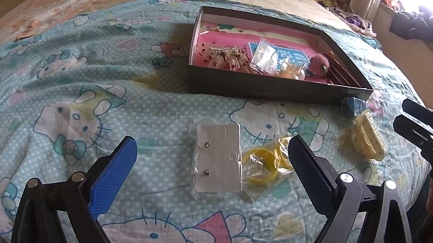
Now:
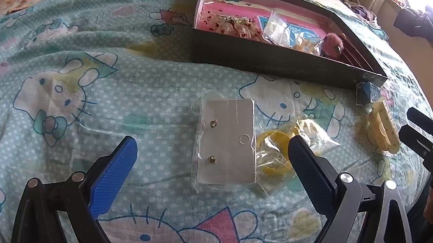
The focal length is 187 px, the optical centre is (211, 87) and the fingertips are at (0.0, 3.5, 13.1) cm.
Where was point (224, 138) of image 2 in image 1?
[215, 156]
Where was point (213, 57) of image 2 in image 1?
[207, 87]
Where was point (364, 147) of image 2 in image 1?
[349, 157]
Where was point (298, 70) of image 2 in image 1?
[283, 94]
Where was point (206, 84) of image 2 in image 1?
[201, 111]
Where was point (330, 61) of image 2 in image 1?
[313, 83]
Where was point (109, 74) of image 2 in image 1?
[120, 104]
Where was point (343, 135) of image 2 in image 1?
[326, 148]
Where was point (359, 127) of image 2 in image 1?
[344, 139]
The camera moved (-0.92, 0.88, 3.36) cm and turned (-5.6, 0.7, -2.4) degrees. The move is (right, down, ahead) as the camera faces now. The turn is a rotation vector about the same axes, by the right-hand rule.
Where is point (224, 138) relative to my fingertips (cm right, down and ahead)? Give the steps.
Match in image 1: (215, 156)
Lens distortion: small
Corrected for the turn = (215, 156) rotated by (5.6, -0.7, 2.4) degrees = (210, 136)
Disparity in x = 210 - 224 = -14 px
Pixels from centre = 210 - 211 = -1 px
Depth = (focal length · move right - pixels from centre · move ahead) / disparity = (187 · (-0.92) - (-1) · 3.36) / (-14) = (-172.04 - (-3.36)) / (-14) = -168.68 / (-14) = 12.0 cm
Right of the camera = (x - centre x) · depth / focal length = (224 - 211) · 12.0 / 187 = 0.8 cm
Down from the camera = (y - centre y) · depth / focal length = (138 - 87) · 12.0 / 187 = 3.3 cm
From the fingertips = (right, down, depth) - fingertips = (0.8, 3.3, 12.0) - (0.0, 3.5, 13.1) = (0.8, -0.2, -1.1) cm
Between the fingers? yes
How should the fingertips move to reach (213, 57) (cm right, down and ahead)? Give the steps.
Match in image 1: (207, 87)
Lens distortion: too large to triangulate
Depth ≈ 18.5 cm
Right of the camera = (x - centre x) · depth / focal length = (213 - 211) · 18.5 / 187 = 0.2 cm
Down from the camera = (y - centre y) · depth / focal length = (57 - 87) · 18.5 / 187 = -3.0 cm
From the fingertips = (right, down, depth) - fingertips = (0.2, -3.0, 18.5) - (0.0, 3.5, 13.1) = (0.2, -6.5, 5.4) cm
Between the fingers? no
